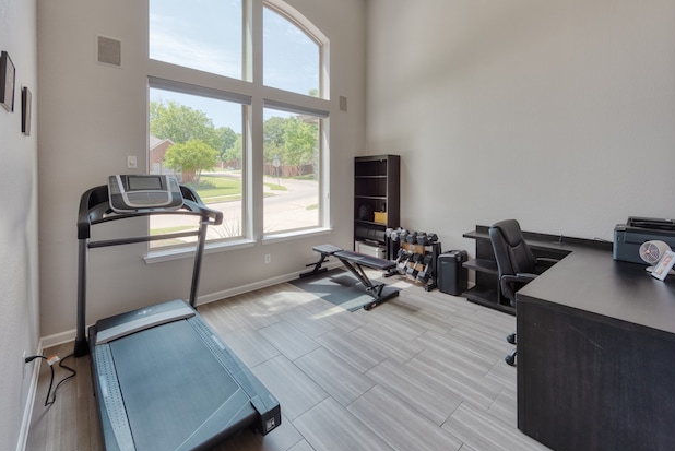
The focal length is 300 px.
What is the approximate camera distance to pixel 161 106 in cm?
324

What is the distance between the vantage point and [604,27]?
9.45ft

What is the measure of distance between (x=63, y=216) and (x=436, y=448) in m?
3.36

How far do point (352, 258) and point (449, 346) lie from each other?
1549 millimetres

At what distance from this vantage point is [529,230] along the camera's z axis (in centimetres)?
347

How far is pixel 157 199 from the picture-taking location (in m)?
2.43

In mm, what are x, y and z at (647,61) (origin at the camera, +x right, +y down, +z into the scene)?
(2780, -1470, 2682)

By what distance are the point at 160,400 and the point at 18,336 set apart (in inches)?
34.7

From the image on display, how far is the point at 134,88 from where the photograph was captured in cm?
295

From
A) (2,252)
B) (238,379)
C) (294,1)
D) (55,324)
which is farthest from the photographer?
(294,1)

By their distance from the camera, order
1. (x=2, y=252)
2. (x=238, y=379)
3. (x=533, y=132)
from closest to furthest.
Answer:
(x=2, y=252) < (x=238, y=379) < (x=533, y=132)

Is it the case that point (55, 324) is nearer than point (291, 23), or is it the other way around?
point (55, 324)

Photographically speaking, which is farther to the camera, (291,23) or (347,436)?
(291,23)

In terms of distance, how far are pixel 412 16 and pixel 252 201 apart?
11.8ft

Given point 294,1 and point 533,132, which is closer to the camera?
point 533,132

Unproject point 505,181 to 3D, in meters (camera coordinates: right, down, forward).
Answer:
(2.02, -0.53, 3.62)

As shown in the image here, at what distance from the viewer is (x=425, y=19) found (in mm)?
4300

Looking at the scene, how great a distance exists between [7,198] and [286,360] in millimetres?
1953

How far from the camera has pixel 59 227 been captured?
266 centimetres

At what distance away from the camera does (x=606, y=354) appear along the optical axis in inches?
55.1

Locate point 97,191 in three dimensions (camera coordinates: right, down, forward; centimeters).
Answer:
(-197, -28, 249)

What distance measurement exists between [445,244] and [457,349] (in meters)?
2.01

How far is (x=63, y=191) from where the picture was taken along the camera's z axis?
265 cm
